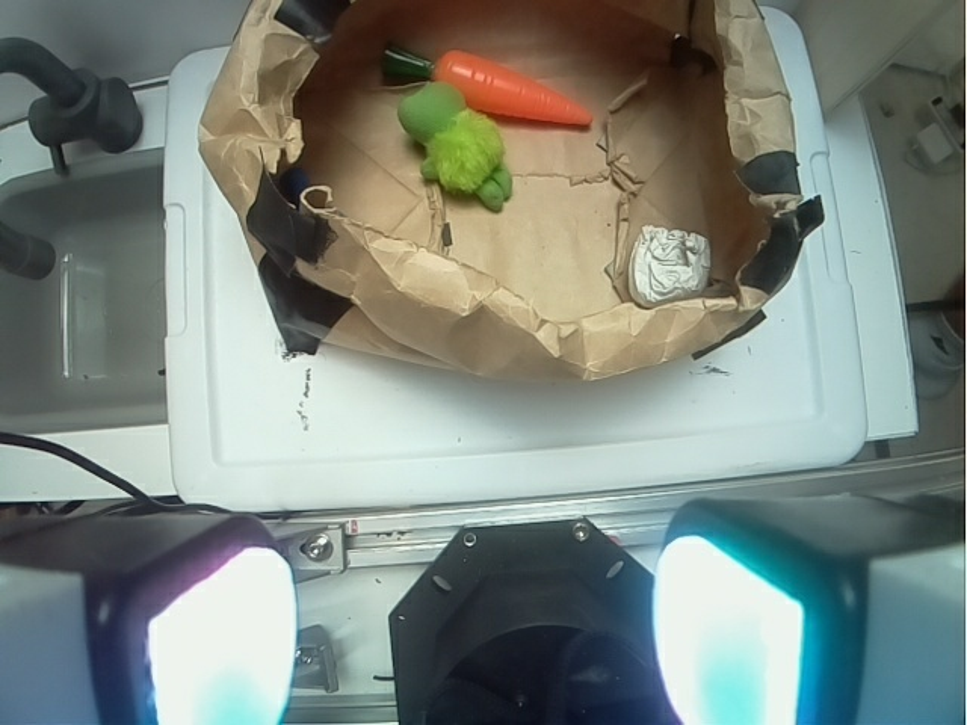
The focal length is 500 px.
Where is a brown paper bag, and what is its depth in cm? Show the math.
Pixel: (387, 265)
Endpoints: (222, 190), (798, 190)
Apparent size = 798 − 222 = 576 px
Actual size ≈ 24.3 cm
Distance from the camera = focal length × actual size ÷ apparent size = 500 × 24.3 ÷ 576 = 21.1 cm
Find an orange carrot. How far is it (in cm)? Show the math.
Pixel: (494, 89)
Endpoints: (391, 47), (582, 126)
Apparent size = √((582 − 391)² + (126 − 47)²) = 207 px
Actual size ≈ 13.7 cm
Distance from the camera = focal length × actual size ÷ apparent size = 500 × 13.7 ÷ 207 = 33.1 cm
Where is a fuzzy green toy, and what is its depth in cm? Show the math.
Pixel: (461, 139)
Endpoints: (404, 100), (510, 196)
Apparent size = √((510 − 404)² + (196 − 100)²) = 143 px
Actual size ≈ 8.7 cm
Distance from the camera = focal length × actual size ÷ apparent size = 500 × 8.7 ÷ 143 = 30.4 cm
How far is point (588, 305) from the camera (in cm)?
30.6
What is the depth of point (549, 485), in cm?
30.7
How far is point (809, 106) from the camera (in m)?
0.308
